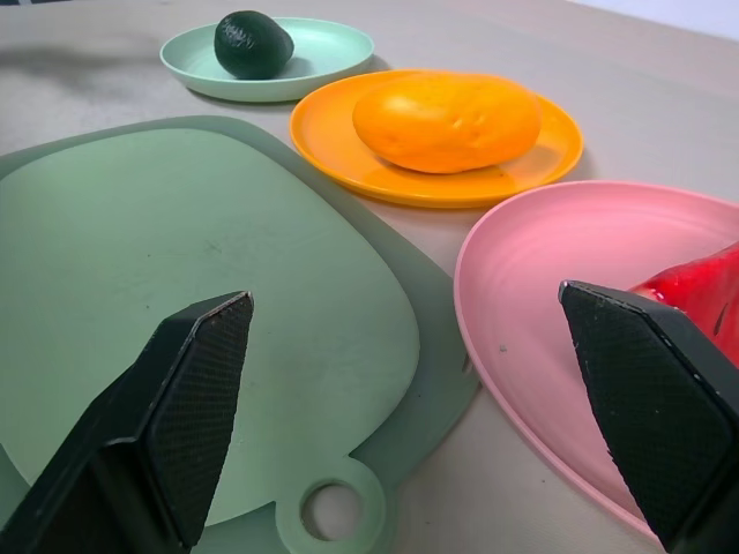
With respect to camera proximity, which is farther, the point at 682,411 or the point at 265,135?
the point at 265,135

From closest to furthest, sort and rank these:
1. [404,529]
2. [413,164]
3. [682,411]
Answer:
[682,411] < [404,529] < [413,164]

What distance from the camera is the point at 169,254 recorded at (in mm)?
233

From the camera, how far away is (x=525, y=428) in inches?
5.59

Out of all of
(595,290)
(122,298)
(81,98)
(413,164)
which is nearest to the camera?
(595,290)

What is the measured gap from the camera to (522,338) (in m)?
0.191

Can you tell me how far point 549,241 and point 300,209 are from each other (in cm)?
13.4

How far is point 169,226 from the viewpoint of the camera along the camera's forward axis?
9.85 inches

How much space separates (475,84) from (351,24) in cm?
34.5

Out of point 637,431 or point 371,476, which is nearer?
point 637,431

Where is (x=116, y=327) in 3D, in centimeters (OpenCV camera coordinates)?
(-10.8, 2.3, 19.8)

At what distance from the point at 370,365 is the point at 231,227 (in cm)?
11.8

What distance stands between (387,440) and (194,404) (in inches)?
4.11

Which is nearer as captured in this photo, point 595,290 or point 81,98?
point 595,290

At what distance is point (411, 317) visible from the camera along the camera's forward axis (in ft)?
0.659

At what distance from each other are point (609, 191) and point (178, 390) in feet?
0.773

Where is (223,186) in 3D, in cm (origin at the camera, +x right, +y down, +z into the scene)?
(-8.5, -5.4, 27.7)

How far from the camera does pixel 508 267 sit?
0.709 ft

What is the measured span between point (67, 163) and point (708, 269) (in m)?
0.348

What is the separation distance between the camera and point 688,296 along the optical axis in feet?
0.498

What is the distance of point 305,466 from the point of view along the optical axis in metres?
0.150

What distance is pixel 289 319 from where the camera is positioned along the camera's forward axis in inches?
7.93

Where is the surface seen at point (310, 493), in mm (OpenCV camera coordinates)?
(-17, 70, 146)
